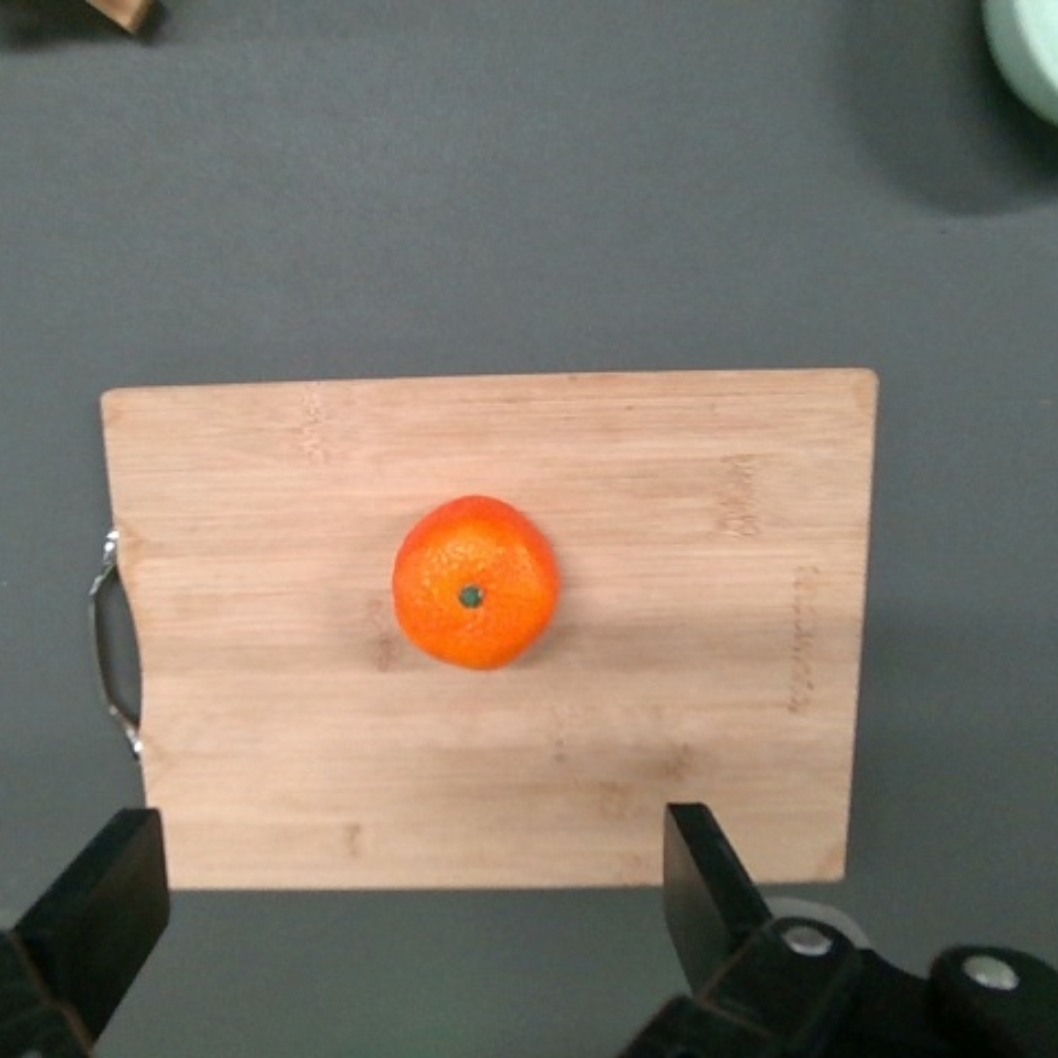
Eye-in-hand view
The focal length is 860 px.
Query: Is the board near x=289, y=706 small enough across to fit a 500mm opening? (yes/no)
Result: yes
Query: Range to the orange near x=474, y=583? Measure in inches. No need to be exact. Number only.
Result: 13
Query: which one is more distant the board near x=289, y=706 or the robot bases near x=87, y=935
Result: board
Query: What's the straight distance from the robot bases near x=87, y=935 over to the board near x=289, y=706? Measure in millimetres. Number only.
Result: 273
